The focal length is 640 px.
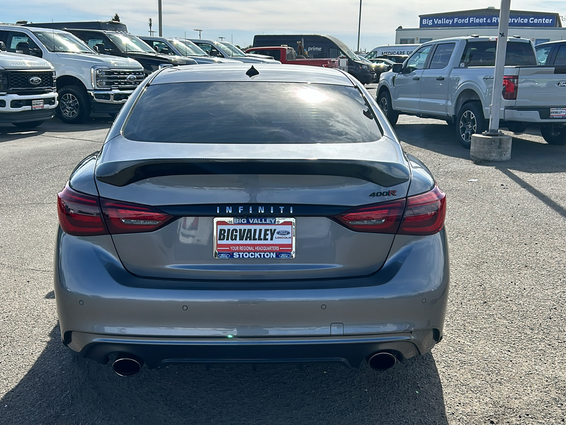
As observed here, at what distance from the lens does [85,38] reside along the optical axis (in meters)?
18.0

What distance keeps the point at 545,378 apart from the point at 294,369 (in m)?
1.31

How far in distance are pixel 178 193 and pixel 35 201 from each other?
17.2 feet

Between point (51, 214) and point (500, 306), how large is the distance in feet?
15.0

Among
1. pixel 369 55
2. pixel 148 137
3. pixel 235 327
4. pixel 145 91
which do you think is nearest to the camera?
pixel 235 327

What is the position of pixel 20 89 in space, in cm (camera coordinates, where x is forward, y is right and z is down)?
(1298, -534, -250)

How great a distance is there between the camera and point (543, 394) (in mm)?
3196

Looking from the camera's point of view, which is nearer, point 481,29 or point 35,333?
point 35,333

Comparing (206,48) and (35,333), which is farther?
(206,48)

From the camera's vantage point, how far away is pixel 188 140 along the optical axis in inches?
120

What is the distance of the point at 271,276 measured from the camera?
2632mm

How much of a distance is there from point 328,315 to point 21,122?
1199cm

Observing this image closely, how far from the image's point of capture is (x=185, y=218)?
2.57 meters

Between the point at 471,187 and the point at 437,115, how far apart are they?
4.46 meters

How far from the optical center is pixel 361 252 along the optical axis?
2.66 metres

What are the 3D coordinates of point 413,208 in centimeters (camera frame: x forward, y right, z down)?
(271, 55, -2)

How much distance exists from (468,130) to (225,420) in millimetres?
9351

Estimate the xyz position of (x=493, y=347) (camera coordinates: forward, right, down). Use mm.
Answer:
(3709, 1210, 779)

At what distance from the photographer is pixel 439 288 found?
277cm

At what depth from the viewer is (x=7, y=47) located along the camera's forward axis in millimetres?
15874

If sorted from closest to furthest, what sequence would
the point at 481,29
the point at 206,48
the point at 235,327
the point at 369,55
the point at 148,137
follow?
the point at 235,327
the point at 148,137
the point at 206,48
the point at 369,55
the point at 481,29

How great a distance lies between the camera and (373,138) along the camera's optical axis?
3216 mm

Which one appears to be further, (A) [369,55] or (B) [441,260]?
(A) [369,55]
